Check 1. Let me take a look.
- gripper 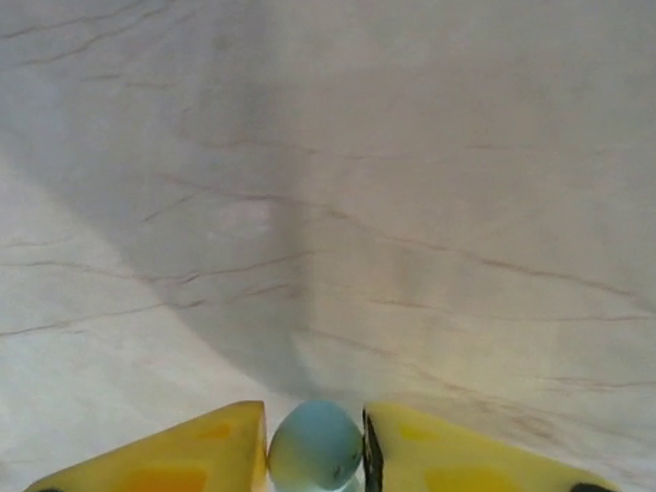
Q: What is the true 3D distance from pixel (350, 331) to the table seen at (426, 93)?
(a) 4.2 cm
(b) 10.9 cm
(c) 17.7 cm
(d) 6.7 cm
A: a
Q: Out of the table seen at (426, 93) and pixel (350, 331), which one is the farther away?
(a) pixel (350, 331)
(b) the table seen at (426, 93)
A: a
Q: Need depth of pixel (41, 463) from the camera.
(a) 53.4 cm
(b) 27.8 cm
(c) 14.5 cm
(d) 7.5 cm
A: c
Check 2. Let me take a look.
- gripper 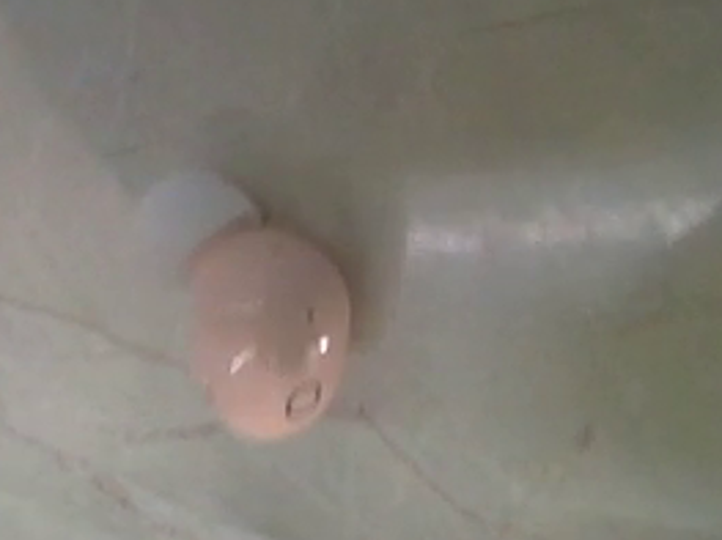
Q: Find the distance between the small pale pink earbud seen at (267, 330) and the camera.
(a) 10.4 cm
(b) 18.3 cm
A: a
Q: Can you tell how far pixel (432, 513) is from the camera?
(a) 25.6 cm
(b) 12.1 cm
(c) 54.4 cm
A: b
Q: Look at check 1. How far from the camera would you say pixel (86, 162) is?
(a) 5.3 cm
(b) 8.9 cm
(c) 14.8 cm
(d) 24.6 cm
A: b
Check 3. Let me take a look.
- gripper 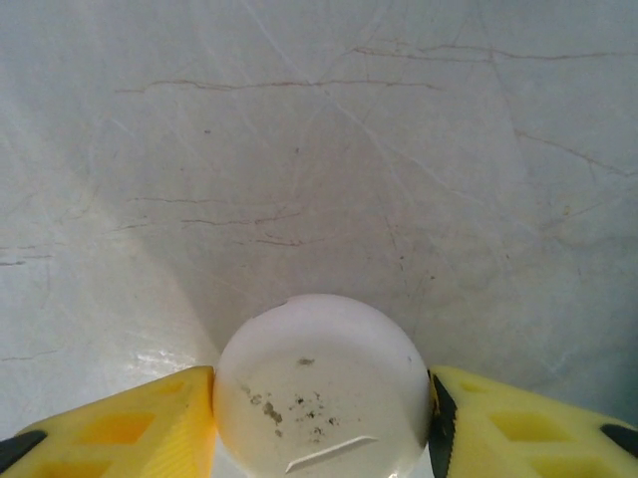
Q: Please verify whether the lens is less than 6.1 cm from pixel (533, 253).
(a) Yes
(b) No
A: b
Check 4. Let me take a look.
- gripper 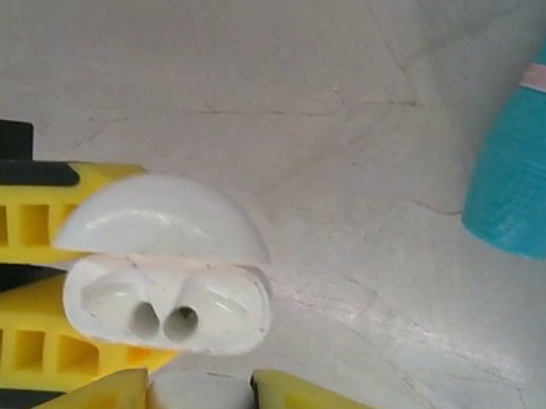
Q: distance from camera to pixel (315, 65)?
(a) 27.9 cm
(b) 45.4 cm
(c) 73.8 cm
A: a
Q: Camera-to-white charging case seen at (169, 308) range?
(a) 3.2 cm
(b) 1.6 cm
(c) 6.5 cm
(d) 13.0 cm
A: d
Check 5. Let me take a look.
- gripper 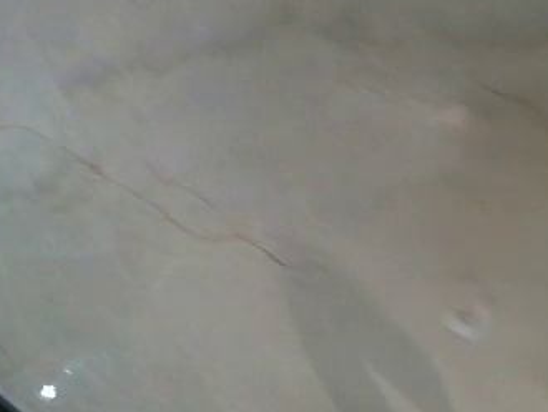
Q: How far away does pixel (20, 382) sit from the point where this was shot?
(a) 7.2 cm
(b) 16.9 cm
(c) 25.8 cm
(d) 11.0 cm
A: c
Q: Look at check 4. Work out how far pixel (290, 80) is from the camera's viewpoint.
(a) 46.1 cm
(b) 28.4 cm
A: b
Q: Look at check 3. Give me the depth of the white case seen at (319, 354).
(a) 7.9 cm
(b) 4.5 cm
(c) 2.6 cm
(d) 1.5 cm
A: a
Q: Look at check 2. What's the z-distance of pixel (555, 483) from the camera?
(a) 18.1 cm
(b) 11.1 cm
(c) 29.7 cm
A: b
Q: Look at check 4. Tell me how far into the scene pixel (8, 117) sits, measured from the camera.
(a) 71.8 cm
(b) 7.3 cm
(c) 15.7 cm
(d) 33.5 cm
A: d
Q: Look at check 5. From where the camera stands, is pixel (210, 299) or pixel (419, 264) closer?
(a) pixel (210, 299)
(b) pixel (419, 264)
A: b
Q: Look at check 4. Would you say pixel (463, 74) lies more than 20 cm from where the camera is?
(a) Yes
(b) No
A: a
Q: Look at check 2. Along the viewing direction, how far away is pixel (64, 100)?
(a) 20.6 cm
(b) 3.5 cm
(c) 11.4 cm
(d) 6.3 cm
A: c
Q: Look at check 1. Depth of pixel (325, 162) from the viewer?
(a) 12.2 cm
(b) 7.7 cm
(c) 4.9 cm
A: b
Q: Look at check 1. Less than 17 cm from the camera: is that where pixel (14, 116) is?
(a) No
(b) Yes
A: b
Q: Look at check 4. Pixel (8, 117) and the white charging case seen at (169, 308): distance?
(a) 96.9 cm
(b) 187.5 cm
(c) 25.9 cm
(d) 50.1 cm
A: c
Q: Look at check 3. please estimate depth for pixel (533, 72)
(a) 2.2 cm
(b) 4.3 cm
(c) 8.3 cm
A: c
